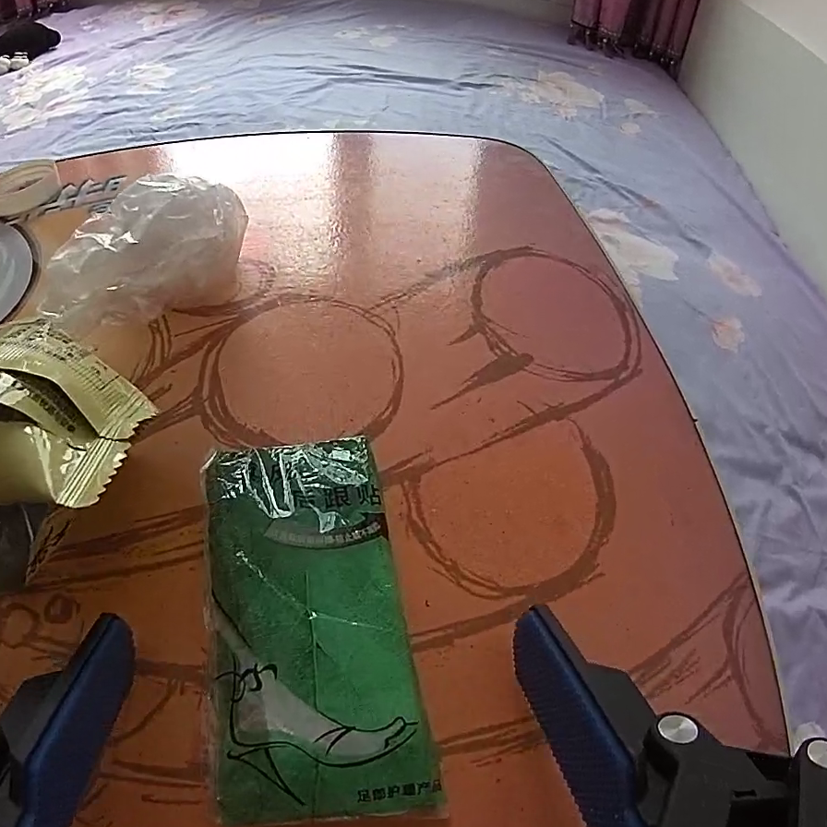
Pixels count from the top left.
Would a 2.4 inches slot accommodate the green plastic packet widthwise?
yes

